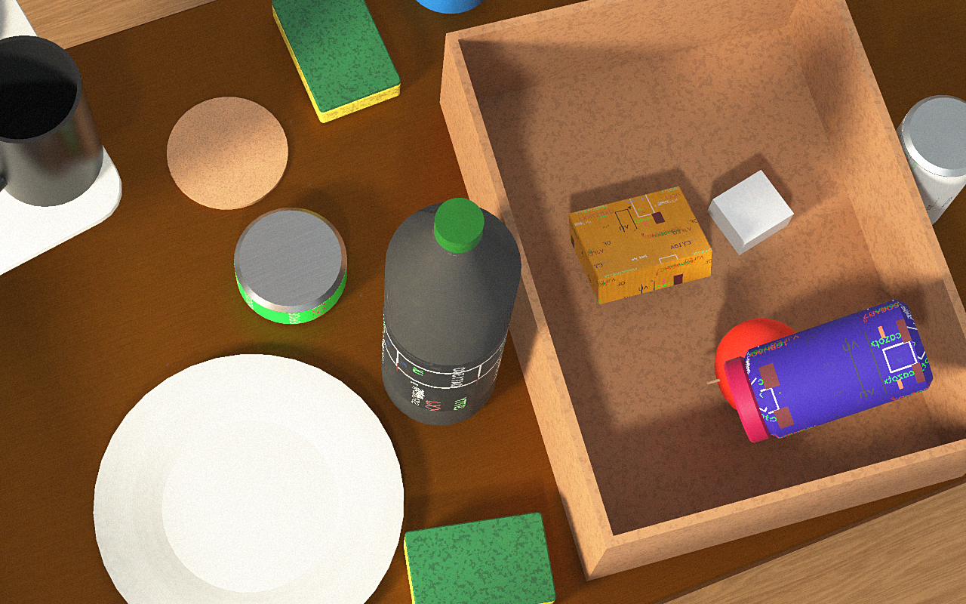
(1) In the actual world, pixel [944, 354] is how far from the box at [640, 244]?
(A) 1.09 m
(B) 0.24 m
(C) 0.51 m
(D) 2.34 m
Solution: (B) 0.24 m
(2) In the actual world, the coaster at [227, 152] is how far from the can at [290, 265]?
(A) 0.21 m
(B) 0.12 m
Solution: (B) 0.12 m
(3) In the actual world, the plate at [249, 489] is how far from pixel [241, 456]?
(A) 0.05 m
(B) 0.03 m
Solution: (B) 0.03 m
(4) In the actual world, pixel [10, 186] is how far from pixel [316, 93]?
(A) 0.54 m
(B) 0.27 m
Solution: (B) 0.27 m
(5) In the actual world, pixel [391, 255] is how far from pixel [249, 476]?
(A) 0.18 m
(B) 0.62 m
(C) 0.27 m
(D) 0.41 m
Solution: (C) 0.27 m
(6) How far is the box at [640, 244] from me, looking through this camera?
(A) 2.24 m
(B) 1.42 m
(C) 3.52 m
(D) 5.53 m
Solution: (B) 1.42 m
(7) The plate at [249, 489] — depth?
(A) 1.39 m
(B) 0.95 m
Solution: (A) 1.39 m
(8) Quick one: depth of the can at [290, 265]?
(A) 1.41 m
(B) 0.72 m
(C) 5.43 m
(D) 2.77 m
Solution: (A) 1.41 m
